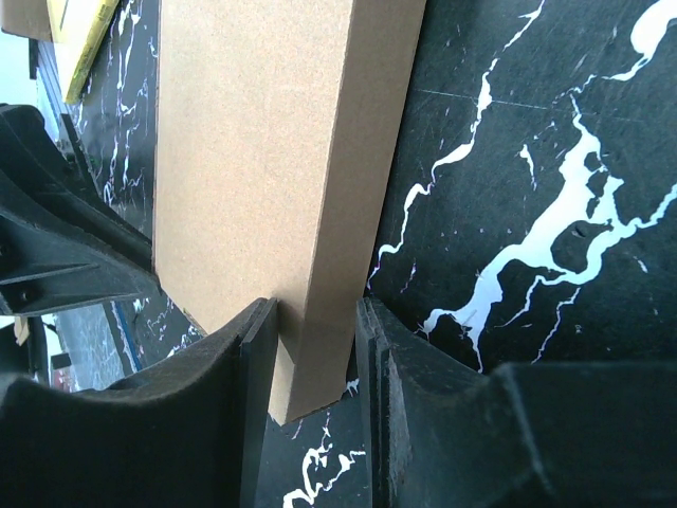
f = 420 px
Toward the thin brown corrugated-cardboard paper box seen at 280,94: must the yellow block seen at 78,21 shift left or right in the frame?
Answer:
Right.
When the yellow block seen at 78,21 is moved over to the thin brown corrugated-cardboard paper box seen at 280,94, does it end up farther from the camera or closer to it?
Answer:
Closer.
